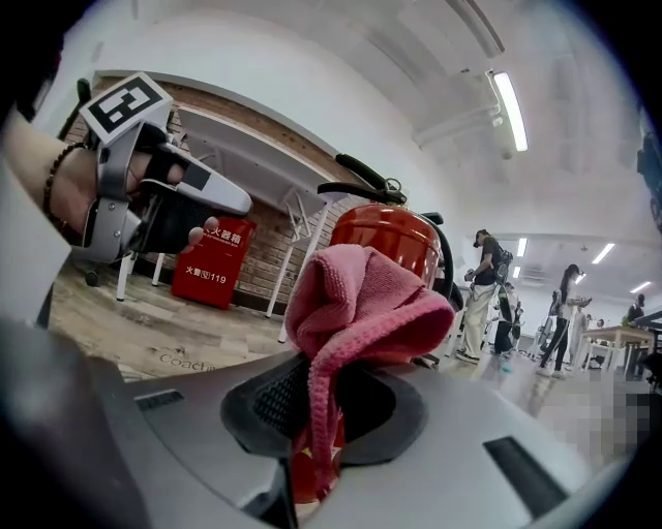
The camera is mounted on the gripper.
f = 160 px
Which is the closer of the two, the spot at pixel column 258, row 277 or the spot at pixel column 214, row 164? The spot at pixel column 214, row 164
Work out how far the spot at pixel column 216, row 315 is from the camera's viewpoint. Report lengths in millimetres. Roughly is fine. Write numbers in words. Six hundred sixty-nine millimetres
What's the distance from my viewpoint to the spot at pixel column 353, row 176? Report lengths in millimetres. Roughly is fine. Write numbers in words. One thousand three hundred eighty-two millimetres
